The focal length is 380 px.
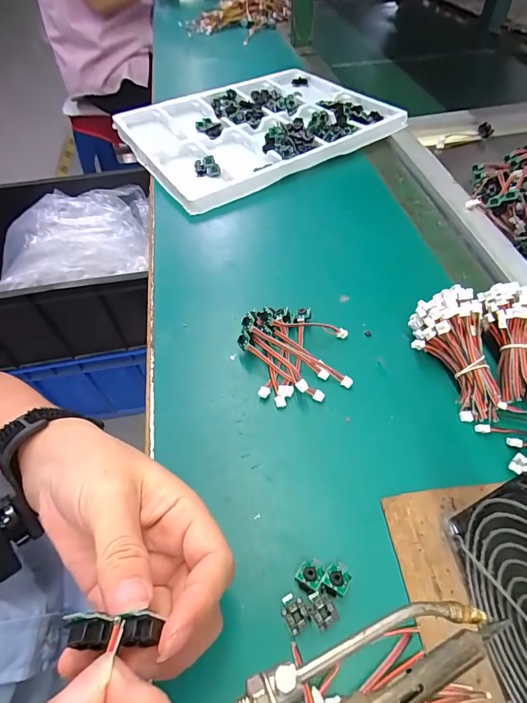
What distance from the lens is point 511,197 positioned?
41.8cm

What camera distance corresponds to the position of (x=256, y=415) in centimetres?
31.2

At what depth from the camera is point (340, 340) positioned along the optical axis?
349mm

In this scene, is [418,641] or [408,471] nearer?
[418,641]

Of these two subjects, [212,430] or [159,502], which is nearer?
[159,502]

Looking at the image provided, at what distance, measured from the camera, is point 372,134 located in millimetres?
540

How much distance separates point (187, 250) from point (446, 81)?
1.039m

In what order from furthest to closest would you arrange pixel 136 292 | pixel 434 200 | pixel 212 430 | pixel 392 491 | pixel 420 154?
pixel 136 292
pixel 420 154
pixel 434 200
pixel 212 430
pixel 392 491

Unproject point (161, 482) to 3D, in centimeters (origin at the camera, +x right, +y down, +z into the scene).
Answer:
(-5.0, 6.4, 18.9)

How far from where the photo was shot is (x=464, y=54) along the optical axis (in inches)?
37.91

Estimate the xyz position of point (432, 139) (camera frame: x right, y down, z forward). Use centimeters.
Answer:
(25.8, -32.4, 57.4)

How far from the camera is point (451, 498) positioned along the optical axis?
0.869 ft

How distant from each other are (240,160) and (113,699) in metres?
0.613

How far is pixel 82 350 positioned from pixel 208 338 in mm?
633

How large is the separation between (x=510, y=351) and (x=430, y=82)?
1.050 metres

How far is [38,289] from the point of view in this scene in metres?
0.705

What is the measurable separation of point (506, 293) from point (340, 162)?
325 millimetres

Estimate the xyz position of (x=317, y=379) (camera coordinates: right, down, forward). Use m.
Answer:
(0.046, 0.023, 0.325)

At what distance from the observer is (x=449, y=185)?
1.577ft

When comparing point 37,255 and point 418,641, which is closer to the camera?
point 418,641

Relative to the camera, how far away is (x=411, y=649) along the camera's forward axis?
0.716 feet

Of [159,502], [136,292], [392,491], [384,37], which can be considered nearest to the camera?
[159,502]

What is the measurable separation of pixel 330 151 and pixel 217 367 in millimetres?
372
